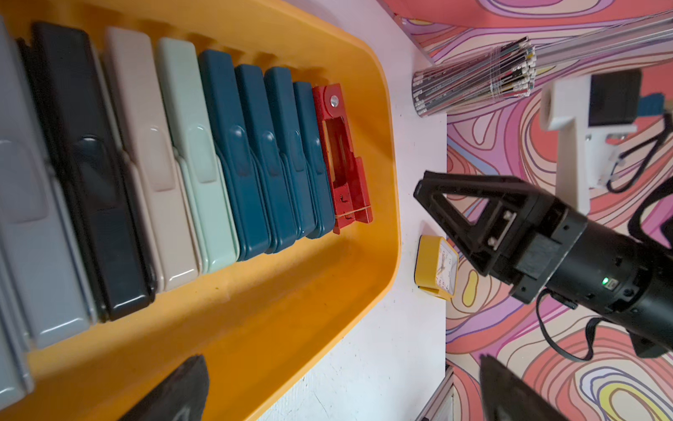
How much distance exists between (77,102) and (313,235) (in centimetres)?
18.8

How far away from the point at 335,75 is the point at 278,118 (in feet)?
0.362

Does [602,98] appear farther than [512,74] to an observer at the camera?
No

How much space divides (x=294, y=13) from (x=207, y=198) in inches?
5.33

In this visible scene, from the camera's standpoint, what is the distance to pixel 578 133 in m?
0.187

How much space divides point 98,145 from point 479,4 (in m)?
0.593

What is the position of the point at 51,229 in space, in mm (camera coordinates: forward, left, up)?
(131, 133, -8)

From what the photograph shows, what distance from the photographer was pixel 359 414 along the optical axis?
1.290 ft

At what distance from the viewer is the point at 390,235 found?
33.7cm

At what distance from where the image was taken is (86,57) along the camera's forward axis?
0.455ft

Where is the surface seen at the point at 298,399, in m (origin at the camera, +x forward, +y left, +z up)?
(0.303, 0.041, -0.194)

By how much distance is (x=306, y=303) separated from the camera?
28.3cm

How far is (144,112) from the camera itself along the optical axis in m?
0.157

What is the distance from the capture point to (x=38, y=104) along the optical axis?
0.439ft

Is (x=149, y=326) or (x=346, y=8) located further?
(x=346, y=8)

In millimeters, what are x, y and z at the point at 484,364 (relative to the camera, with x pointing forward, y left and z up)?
(91, -49, -47)

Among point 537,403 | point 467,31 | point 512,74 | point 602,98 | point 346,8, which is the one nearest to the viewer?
point 537,403

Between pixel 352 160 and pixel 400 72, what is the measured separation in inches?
11.12

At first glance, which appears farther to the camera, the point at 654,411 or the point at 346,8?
the point at 654,411

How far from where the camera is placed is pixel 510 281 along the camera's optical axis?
0.653 feet

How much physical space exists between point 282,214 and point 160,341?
119 millimetres

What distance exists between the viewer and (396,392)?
1.580ft

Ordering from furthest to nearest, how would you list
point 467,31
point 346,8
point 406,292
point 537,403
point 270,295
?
point 467,31, point 406,292, point 346,8, point 270,295, point 537,403
